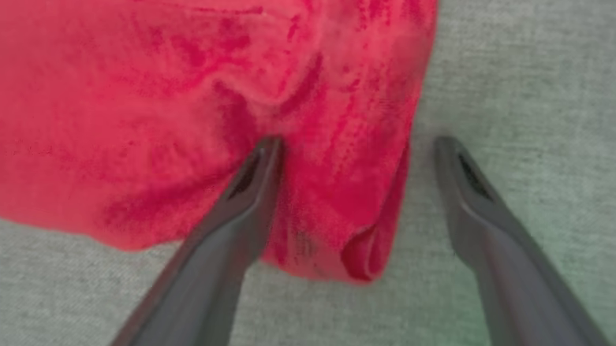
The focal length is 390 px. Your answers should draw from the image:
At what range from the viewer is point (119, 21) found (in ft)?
0.325

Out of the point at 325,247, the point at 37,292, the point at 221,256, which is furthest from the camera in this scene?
the point at 37,292

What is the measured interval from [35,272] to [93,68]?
6.1 cm

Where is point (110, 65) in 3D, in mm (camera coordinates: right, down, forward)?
(-52, -29, 104)

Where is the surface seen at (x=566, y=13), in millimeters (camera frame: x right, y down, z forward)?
(63, -39, 83)

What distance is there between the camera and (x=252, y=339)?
0.109 meters

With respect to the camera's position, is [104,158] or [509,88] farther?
[104,158]

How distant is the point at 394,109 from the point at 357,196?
23 mm

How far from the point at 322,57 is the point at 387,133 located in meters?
0.024

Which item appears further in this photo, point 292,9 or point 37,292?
point 37,292

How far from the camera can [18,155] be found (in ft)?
0.371

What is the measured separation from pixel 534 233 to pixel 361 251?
0.141 feet

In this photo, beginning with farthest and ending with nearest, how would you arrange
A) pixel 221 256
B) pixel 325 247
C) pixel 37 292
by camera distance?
pixel 37 292, pixel 325 247, pixel 221 256

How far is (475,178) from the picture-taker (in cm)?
8.6

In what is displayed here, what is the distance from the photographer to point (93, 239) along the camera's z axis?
0.114 m

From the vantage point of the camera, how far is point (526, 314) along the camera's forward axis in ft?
0.213

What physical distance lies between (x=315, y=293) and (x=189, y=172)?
45 mm

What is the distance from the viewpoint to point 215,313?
0.238 ft

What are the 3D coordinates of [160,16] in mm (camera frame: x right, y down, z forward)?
(-37, -40, 98)

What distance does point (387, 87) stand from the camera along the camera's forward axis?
3.52 inches

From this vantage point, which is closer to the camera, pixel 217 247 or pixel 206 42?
pixel 217 247

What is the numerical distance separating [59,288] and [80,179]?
0.033 m

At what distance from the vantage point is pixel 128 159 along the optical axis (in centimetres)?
10.7
